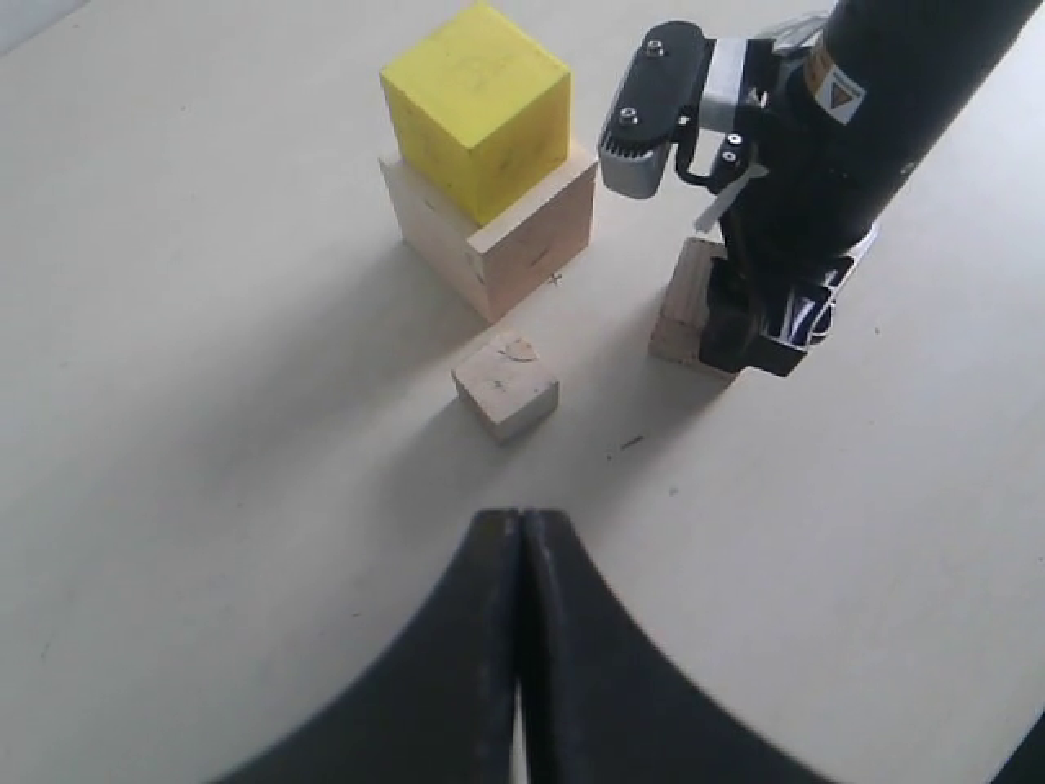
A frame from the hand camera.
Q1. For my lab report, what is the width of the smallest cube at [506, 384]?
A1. 0.041 metres

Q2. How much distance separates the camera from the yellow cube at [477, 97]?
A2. 0.341 metres

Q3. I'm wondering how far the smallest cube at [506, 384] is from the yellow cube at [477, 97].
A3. 0.137 metres

